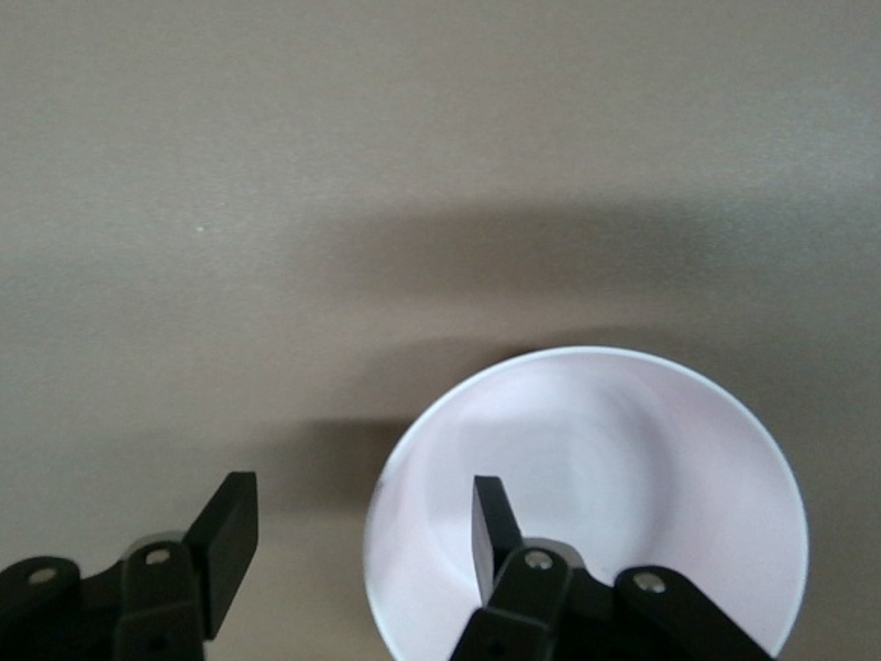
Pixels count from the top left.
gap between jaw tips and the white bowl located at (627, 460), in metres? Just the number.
0.091
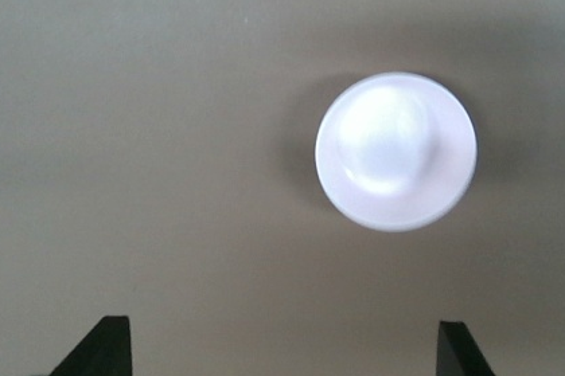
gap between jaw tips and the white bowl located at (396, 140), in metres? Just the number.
0.275
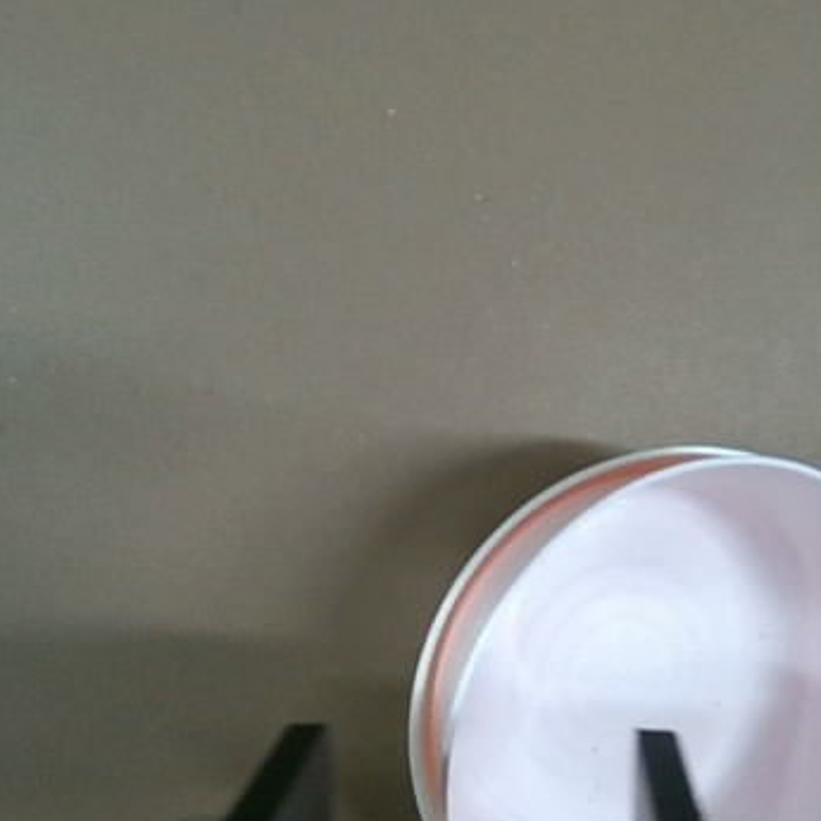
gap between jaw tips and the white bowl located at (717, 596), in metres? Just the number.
0.089
